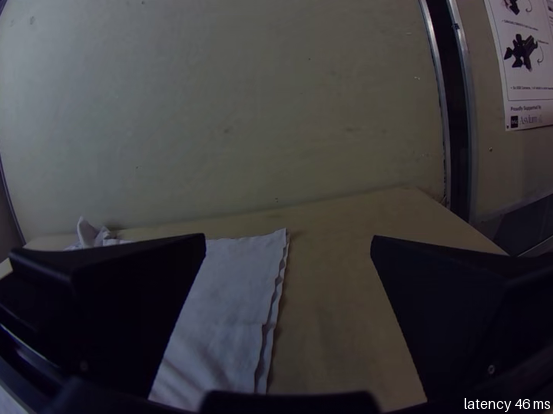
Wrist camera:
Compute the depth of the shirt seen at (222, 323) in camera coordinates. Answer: Roughly 10.6 inches from the viewpoint.
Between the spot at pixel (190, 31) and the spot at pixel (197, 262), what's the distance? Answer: I get 22.3 inches.
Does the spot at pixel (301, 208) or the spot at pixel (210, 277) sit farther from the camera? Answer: It's the spot at pixel (301, 208).
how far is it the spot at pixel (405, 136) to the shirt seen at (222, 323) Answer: Straight line: 20.2 inches.
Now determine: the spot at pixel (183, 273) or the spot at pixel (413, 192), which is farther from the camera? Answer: The spot at pixel (413, 192), it's more distant.
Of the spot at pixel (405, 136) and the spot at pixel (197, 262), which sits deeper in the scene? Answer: The spot at pixel (405, 136) is the more distant one.
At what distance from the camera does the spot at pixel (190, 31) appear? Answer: Roughly 18.3 inches.
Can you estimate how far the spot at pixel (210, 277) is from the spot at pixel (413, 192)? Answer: It comes to 16.6 inches.
